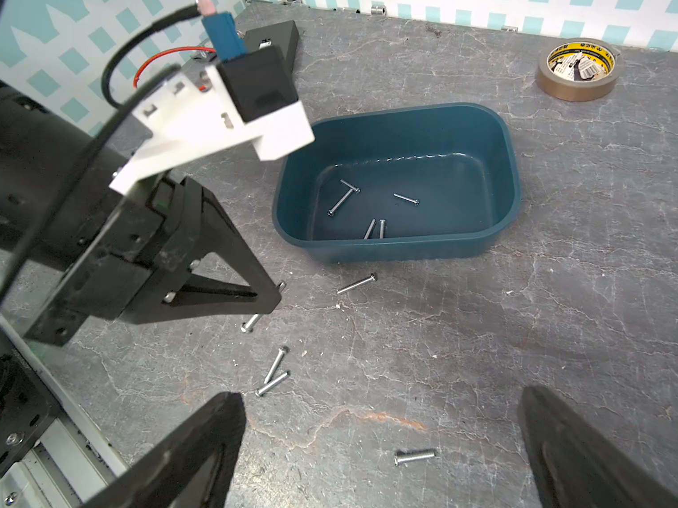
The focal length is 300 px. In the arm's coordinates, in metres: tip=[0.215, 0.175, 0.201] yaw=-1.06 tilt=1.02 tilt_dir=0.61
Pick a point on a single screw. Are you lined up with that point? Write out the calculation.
Single screw: at (415, 456)
Spot straight below the gripper: (418, 431)
Offset right in the image ≈ -0.003 m
Offset up in the image ≈ -0.016 m
Image right, in the arm's axes = (cos(yaw), sin(yaw)) = (cos(-1.06), sin(-1.06)) = (0.489, -0.872)
Image up, in the arm's axes = (-sin(yaw), cos(yaw)) = (0.872, 0.489)
Move = offset right × image right + offset up × image up = -0.003 × (0.489, -0.872) + (-0.016) × (0.872, 0.489) = (-0.015, -0.005) m
Goal = tip + move = (0.215, 0.175) + (-0.015, -0.005) = (0.200, 0.170) m
Distance to move = √((-0.015)² + (-0.005)²) = 0.016 m
Lined up (within 0.02 m)? 0.016 < 0.02, so yes
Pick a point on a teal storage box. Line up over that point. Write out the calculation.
Teal storage box: at (511, 171)
Spot straight below the gripper: (418, 431)
Offset right in the image ≈ 0.103 m
Offset up in the image ≈ 0.200 m
Image right, in the arm's axes = (cos(yaw), sin(yaw)) = (cos(-1.06), sin(-1.06)) = (0.489, -0.872)
Image up, in the arm's axes = (-sin(yaw), cos(yaw)) = (0.872, 0.489)
Move = offset right × image right + offset up × image up = 0.103 × (0.489, -0.872) + 0.200 × (0.872, 0.489) = (0.225, 0.008) m
Goal = tip + move = (0.215, 0.175) + (0.225, 0.008) = (0.440, 0.183) m
Distance to move = √(0.225² + 0.008²) = 0.225 m
Lined up before the move (within 0.02 m)? 0.225 ≥ 0.02, so no
